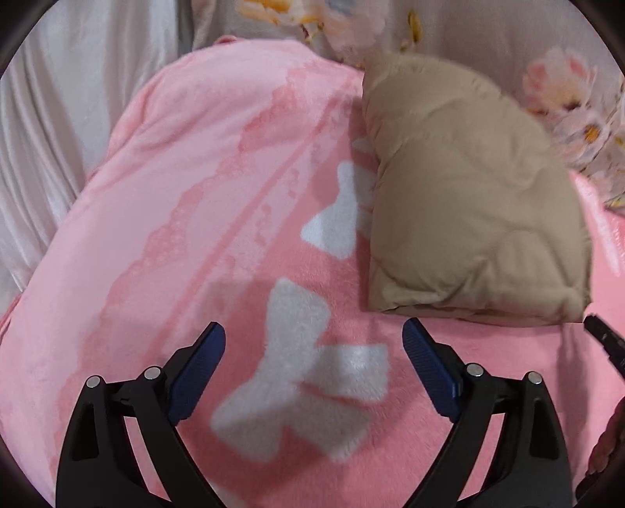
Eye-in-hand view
As seen in the photo, which lies farther from the camera: the pink blanket at pixel (187, 203) or the beige quilted jacket at pixel (468, 203)? Tell me briefly.

It would be the pink blanket.

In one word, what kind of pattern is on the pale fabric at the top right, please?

Floral

Depth reading at the spot at (425, 72) (mm)? Tell me briefly.

178mm or so.

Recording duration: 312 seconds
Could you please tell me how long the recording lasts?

The recording lasts 312 seconds.

Checking: how far is the spot at (332, 158) from my camera right now (mm)? Tell me briefly.

That's 257mm.

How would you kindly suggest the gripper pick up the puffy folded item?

Pinch it gently, keeping it folded.

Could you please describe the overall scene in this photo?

A folded, puffy tan item rests on pink fabric with a white bow design. Floral fabric and pale draped cloth are visible behind it. Two dark gripper fingers with blue pads reach in from the bottom of the view.

